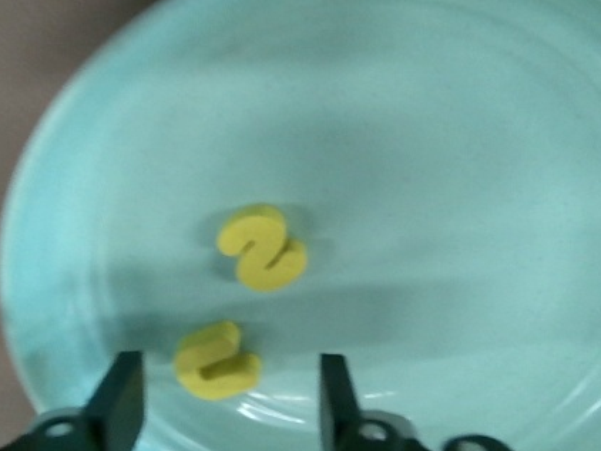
What's the depth to the green plate at 496,125, in cm? Digits only.
14.9
farther from camera: the point at 294,400 than the point at 395,96? (Y/N)
Y
Estimate how far the point at 201,333 lies from the point at 294,400 in the physical scene. Report lengths in cm. Digits only.
4.1
Which is more close to camera, the point at 201,333 or the point at 2,43?
point at 2,43
